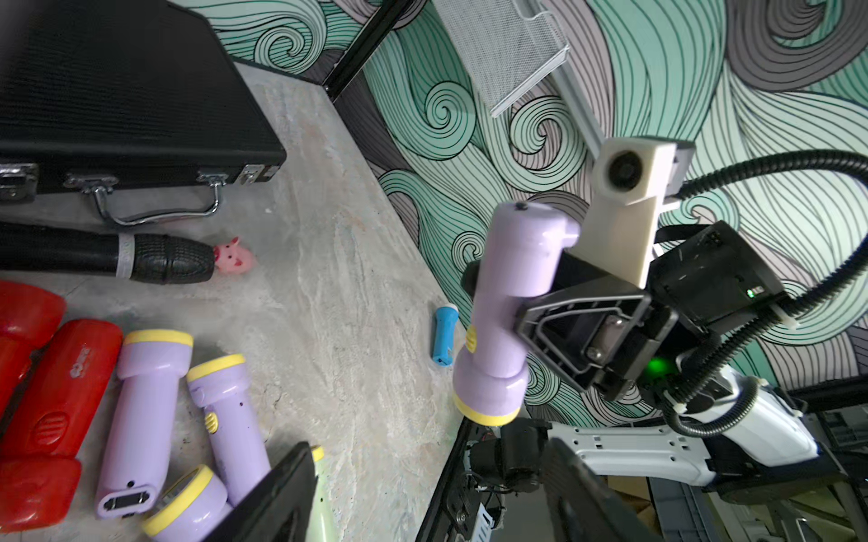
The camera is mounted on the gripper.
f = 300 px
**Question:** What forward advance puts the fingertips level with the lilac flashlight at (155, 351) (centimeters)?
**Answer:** about 13.0 centimeters

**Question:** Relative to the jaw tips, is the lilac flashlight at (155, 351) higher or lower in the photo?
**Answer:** higher

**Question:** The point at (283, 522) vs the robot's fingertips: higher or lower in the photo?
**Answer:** lower

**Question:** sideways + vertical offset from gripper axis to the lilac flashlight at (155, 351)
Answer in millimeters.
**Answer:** left: 219 millimeters, down: 71 millimeters

